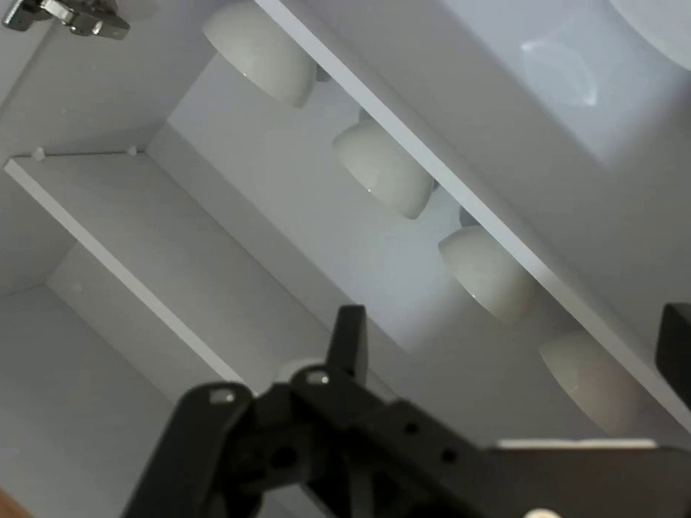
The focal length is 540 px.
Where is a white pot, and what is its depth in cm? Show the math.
Position in the image: (491, 275)
Endpoints: (450, 235), (526, 310)
Size in the image = sqrt((526 - 450)^2 + (310 - 235)^2) = 107 px
Actual size ≈ 12.4 cm
Depth = focal length * actual size / size in the image = 540 * 12.4 / 107 = 62.6 cm
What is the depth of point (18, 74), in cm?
47.7
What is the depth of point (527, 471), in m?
0.088
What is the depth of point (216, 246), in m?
0.756
